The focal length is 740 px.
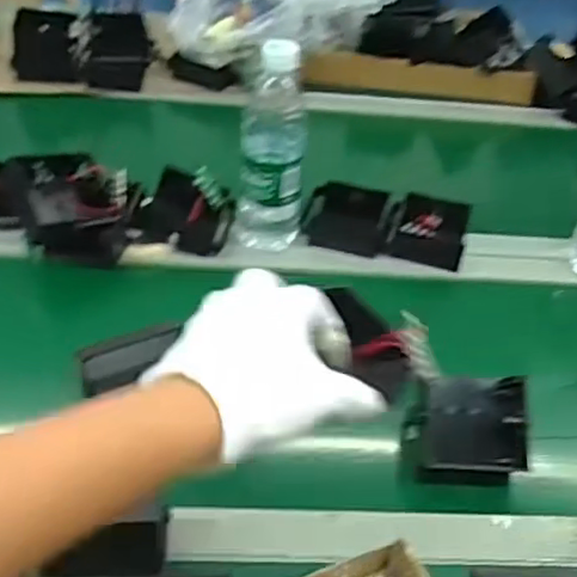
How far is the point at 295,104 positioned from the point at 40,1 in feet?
3.732

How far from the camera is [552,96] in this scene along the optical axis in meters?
1.123

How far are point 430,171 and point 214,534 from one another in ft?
2.660

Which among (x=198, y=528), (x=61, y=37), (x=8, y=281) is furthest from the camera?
(x=61, y=37)

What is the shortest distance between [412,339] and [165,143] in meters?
0.749

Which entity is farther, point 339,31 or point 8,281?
point 339,31

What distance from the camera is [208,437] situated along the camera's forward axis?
0.341m

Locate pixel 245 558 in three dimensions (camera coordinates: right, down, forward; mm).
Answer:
(-32, 202, 555)

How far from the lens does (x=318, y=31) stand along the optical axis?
42.19 inches

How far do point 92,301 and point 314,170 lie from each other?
0.568 m

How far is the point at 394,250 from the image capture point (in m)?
0.827

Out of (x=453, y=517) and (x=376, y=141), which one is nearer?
(x=453, y=517)

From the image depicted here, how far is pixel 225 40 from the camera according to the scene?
103.0cm

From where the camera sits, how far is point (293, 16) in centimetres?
98.0

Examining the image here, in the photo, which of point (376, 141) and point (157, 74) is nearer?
point (157, 74)

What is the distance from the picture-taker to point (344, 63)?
3.500ft

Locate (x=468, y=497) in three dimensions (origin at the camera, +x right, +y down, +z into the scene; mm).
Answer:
(158, 183, 647)

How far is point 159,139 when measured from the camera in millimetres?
1109

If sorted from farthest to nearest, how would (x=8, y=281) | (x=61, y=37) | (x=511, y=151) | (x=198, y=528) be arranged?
(x=511, y=151), (x=61, y=37), (x=8, y=281), (x=198, y=528)

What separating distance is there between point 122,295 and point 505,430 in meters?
0.418

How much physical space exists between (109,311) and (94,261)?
0.072 meters

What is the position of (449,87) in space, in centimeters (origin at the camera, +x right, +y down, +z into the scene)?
(24.0, -29.9, 109.1)

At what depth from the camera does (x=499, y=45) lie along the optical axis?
1.113 m
